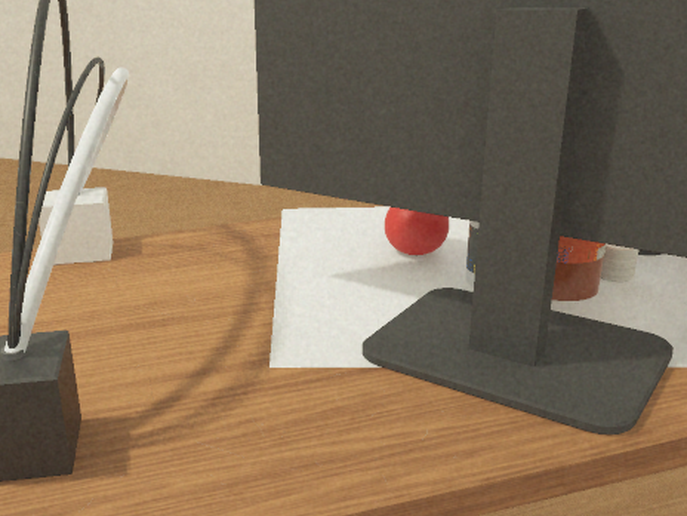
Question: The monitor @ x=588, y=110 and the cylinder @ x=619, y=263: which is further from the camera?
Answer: The cylinder

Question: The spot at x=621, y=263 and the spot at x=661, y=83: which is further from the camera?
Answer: The spot at x=621, y=263

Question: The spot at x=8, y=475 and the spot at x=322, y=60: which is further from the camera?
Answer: The spot at x=322, y=60

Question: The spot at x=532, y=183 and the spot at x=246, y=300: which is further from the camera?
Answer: The spot at x=246, y=300

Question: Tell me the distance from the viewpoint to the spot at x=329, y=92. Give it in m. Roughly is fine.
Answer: 0.68 m

